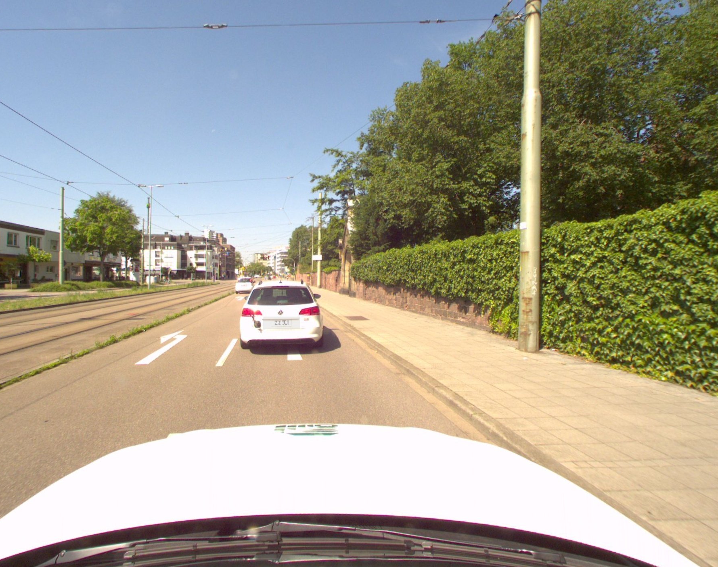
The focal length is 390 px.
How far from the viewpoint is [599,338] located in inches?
268

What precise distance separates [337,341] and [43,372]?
18.5 ft

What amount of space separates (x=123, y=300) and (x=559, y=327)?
888 inches

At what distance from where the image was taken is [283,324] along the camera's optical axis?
7022mm

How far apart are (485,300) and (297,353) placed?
4.97 meters

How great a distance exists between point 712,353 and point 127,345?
31.6 ft

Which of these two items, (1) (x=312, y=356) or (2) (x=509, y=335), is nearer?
(1) (x=312, y=356)

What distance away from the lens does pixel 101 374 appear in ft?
18.8

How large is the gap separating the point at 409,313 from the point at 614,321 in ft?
27.6

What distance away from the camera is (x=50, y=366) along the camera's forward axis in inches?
241

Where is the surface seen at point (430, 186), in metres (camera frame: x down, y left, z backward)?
(-4.48, -3.18, -18.90)

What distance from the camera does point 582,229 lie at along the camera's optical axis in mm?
7004

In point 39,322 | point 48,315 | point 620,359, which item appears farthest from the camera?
point 48,315

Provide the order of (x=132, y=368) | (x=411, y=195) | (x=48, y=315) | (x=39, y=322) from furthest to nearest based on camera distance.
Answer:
(x=411, y=195) → (x=48, y=315) → (x=39, y=322) → (x=132, y=368)

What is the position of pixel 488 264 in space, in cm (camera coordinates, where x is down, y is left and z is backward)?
(-44, -293, -972)

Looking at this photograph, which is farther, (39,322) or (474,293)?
(39,322)

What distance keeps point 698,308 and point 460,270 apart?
5.49 meters

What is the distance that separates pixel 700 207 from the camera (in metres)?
5.18

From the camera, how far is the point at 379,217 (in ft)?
74.6

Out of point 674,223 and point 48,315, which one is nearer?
point 674,223

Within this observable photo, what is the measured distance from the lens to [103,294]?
23542 millimetres

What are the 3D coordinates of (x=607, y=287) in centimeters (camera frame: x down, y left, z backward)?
(5, -373, -669)

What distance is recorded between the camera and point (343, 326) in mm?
11627
